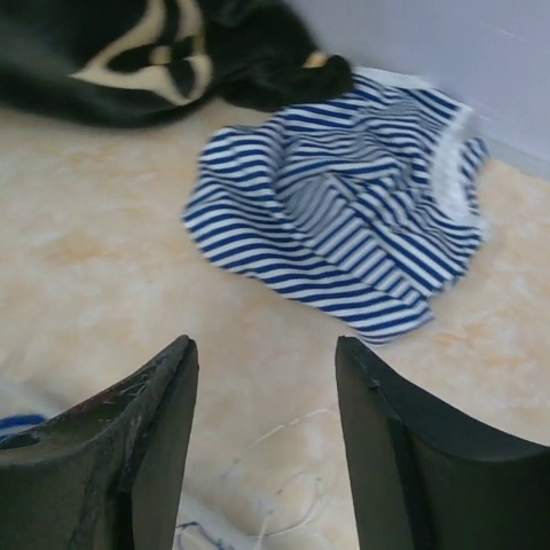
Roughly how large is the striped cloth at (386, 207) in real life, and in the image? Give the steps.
Actual size ≈ 21.9 cm
Edge pixels: (228, 127), (474, 251)
Size in pixels = √((474 - 228)² + (251 - 127)²) = 275 px
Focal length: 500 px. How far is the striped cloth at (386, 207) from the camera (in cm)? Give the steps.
Depth = focal length × actual size / size in pixels = 500 × 21.9 / 275 = 39.8 cm
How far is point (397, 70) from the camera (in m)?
0.462
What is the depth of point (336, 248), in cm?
35.9
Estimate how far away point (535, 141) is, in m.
0.448
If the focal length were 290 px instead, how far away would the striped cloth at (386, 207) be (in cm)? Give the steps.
Depth = focal length × actual size / size in pixels = 290 × 21.9 / 275 = 23.1 cm
